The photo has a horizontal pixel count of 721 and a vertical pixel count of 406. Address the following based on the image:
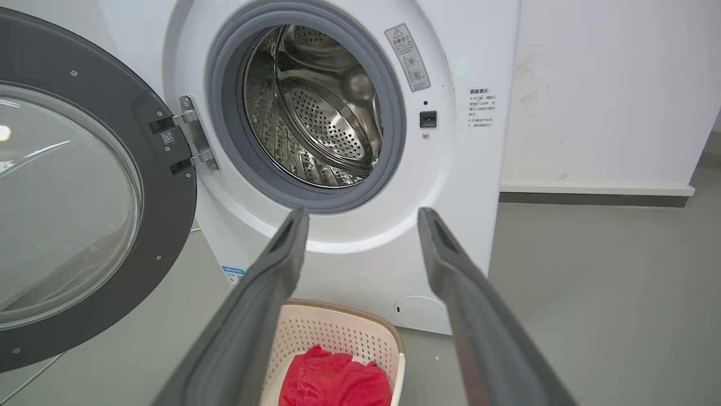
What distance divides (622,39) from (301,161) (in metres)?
0.89

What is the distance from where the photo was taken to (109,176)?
0.40 m

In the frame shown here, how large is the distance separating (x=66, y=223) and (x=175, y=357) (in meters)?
0.44

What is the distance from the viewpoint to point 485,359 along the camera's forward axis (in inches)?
2.48

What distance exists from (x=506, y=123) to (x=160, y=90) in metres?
0.55

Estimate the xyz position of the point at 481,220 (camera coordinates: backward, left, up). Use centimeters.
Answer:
(-41.7, -18.6, -3.0)

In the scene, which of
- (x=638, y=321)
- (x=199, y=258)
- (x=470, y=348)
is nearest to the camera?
(x=470, y=348)

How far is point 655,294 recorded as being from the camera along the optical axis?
0.61m

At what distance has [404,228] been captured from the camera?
0.47m

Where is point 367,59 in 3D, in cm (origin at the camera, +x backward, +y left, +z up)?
(-36.3, -1.2, 18.4)

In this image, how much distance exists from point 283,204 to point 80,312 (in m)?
0.35

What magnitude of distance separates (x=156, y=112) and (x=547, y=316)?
0.88 metres

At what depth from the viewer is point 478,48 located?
1.011 ft

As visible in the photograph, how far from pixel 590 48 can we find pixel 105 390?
1.47 metres

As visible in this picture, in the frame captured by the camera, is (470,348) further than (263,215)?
No

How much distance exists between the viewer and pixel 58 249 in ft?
1.21

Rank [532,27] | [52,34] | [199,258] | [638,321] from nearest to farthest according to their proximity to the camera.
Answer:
[52,34] → [638,321] → [532,27] → [199,258]

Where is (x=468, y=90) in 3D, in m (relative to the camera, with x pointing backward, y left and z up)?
(-0.332, -0.133, 0.132)

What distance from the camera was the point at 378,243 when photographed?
1.654 feet

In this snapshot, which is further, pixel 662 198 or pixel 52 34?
pixel 662 198

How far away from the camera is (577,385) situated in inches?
19.29

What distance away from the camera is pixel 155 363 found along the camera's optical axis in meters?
0.65

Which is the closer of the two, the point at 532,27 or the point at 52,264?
the point at 52,264
